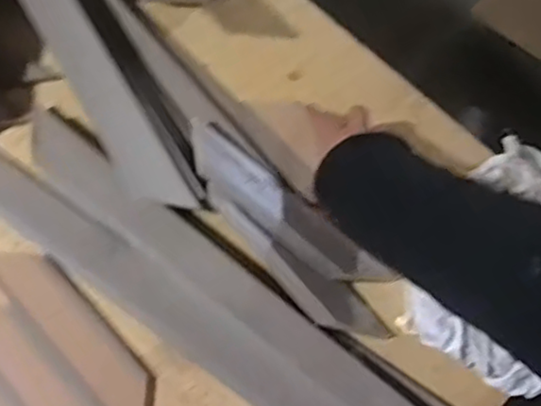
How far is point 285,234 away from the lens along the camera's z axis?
1.893ft

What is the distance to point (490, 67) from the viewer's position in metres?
1.575

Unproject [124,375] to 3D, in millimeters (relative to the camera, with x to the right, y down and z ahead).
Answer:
(-118, 140, 550)

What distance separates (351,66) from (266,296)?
0.271m

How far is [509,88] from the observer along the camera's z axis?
158.1 centimetres

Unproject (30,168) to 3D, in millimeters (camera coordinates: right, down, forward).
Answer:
(-218, -31, 622)

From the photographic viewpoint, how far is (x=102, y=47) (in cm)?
62.6

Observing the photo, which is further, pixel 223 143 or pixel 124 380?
pixel 223 143

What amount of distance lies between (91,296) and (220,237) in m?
0.121

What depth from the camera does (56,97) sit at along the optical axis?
25.92 inches

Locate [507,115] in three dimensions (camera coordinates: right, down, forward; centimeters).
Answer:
(56.3, -20.7, 162.4)

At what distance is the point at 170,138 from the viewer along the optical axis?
1.966 ft

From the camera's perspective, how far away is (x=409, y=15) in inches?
63.90

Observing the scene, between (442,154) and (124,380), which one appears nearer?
(124,380)

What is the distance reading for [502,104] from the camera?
5.304ft

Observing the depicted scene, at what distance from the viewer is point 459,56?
5.261ft

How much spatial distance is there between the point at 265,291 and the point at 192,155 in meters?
0.140

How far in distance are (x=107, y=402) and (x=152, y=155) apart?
20.9cm

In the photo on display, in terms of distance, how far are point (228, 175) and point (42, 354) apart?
0.212 metres

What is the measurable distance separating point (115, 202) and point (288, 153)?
0.162 meters
